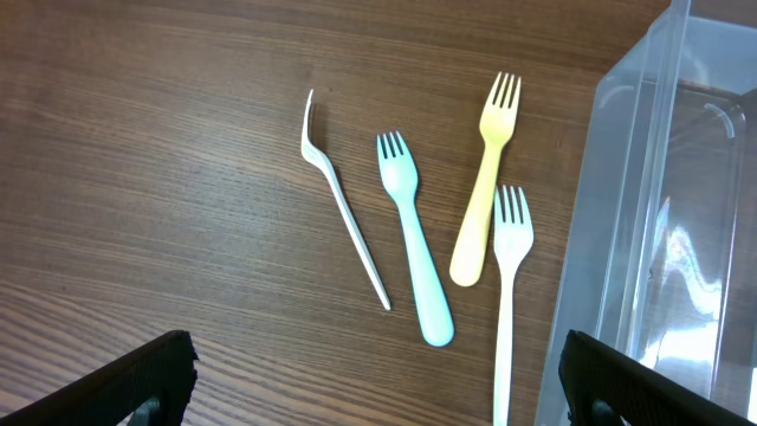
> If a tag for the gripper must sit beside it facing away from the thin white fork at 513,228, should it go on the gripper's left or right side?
Left
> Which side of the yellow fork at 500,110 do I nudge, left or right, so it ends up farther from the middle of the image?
Left
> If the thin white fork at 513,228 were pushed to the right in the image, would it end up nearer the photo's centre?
No
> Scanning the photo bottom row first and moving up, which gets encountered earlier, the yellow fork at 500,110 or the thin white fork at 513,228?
The thin white fork
